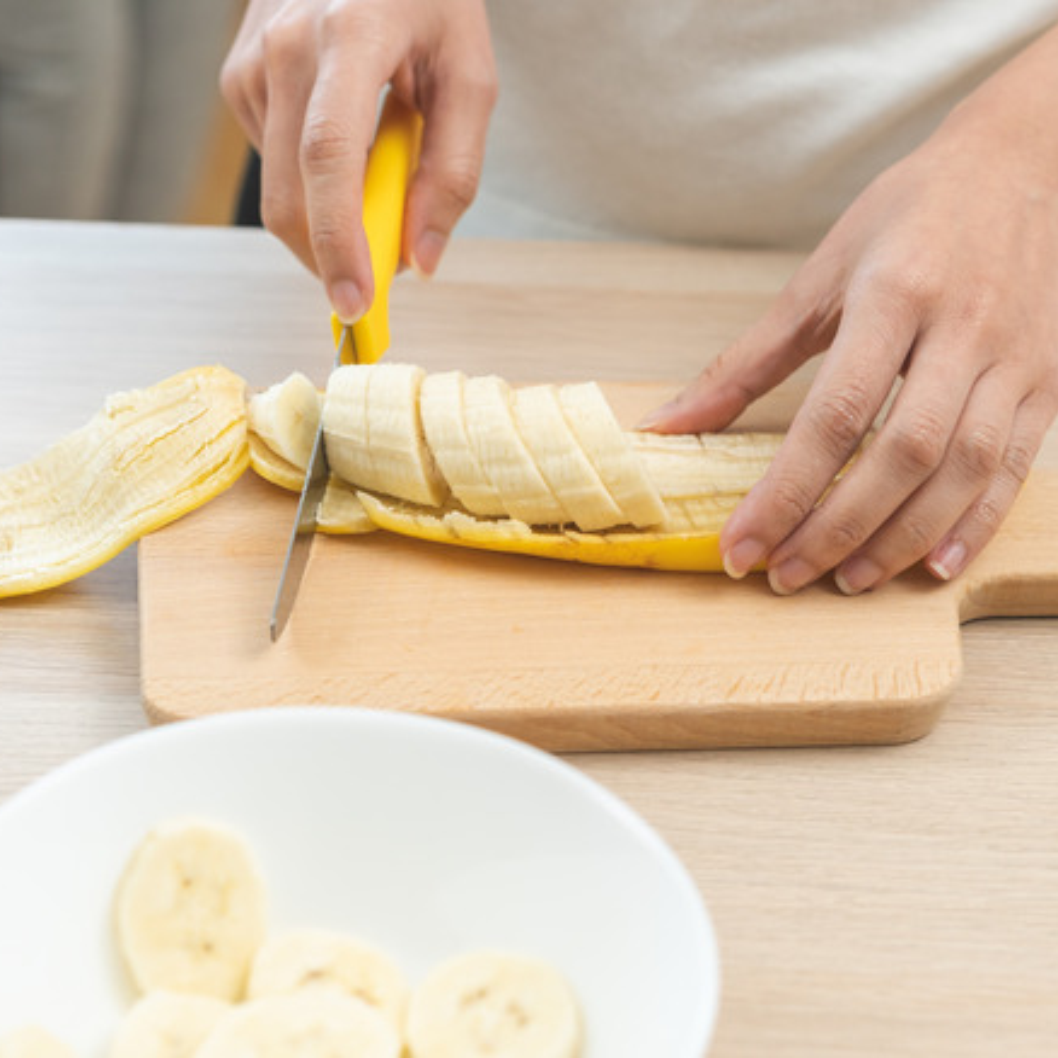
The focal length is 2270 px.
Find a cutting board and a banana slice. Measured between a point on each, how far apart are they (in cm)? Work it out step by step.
Cutting board: pixel (682, 619), depth ≈ 66.6 cm
Banana slice: pixel (189, 911), depth ≈ 52.4 cm
Offset in the image plane ≈ 14.1 cm
Depth offset = 66.6 − 52.4 = 14.2 cm
Distance = √(offset in the image plane² + depth offset²) = √(14.1² + 14.2²) = 20.0 cm
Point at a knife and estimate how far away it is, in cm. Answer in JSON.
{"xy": [363, 329], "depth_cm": 70.5}
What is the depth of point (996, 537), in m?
0.696
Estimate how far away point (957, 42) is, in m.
0.831
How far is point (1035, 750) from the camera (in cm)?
64.1
